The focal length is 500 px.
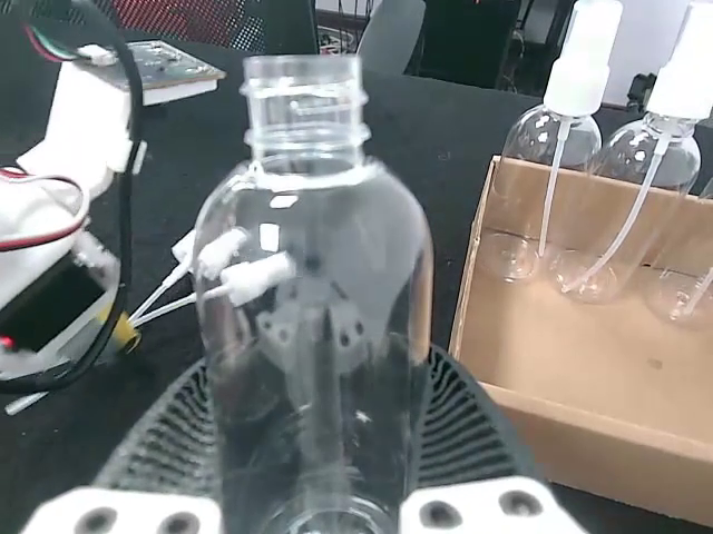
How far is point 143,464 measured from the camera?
11.0 centimetres

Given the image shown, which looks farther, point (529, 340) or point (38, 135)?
point (38, 135)

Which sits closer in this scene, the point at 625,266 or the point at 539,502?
the point at 539,502

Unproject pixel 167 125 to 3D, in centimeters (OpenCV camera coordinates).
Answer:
(-12.9, -9.6, 35.9)

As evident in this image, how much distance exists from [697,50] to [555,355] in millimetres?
146

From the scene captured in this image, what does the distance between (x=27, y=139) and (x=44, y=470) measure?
0.863 ft

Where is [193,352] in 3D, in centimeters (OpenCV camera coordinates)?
(-7.5, 4.4, 24.2)

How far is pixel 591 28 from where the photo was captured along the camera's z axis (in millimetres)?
204

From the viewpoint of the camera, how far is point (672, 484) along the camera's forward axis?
194 millimetres

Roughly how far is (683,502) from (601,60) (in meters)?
0.185

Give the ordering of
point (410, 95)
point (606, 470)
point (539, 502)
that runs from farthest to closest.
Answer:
point (410, 95) > point (606, 470) > point (539, 502)

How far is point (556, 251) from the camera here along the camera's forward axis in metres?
0.289

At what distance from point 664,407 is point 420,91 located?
0.864 ft

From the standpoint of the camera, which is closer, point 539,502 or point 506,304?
point 539,502

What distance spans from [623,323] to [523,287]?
0.052 meters

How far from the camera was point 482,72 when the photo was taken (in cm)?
154.6

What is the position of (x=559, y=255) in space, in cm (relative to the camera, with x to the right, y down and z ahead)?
(11.9, -0.3, 28.8)

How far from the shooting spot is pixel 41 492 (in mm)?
201

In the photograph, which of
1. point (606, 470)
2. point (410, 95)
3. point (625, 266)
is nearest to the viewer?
point (606, 470)

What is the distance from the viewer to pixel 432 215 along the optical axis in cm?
30.2

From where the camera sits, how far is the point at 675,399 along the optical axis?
0.237 meters

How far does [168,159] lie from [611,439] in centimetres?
29.1

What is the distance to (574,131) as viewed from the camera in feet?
0.796
